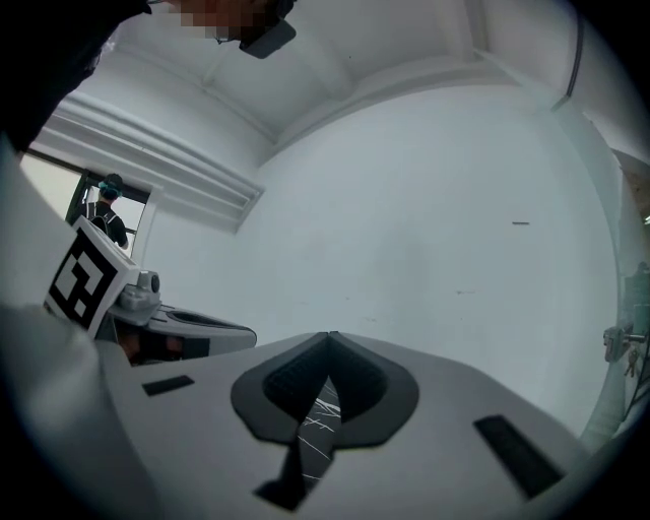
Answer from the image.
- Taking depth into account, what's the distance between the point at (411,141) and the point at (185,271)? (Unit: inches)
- 84.3 in
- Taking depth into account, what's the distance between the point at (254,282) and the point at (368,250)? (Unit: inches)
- 40.7 in
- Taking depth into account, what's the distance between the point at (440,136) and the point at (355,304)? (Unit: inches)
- 38.9 in
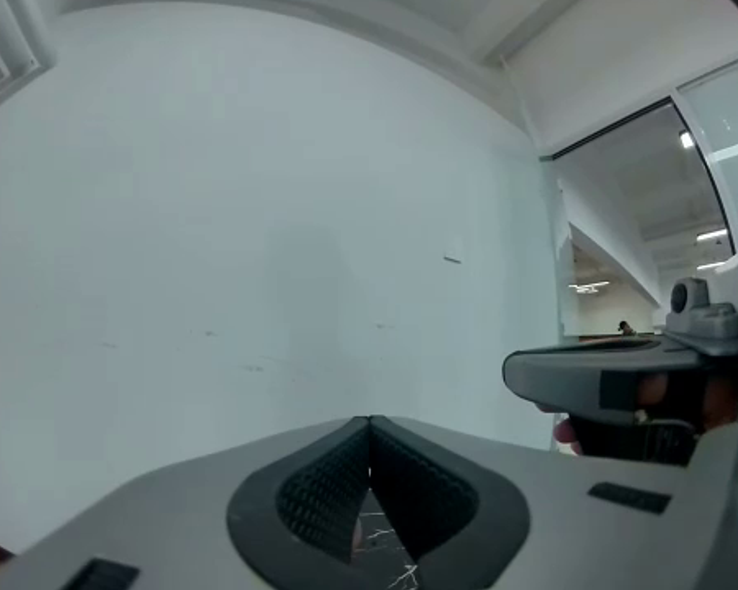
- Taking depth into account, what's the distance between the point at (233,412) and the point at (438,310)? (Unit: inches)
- 28.5 in
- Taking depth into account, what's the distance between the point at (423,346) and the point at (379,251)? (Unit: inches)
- 14.0 in
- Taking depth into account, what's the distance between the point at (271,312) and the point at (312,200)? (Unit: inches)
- 14.0 in
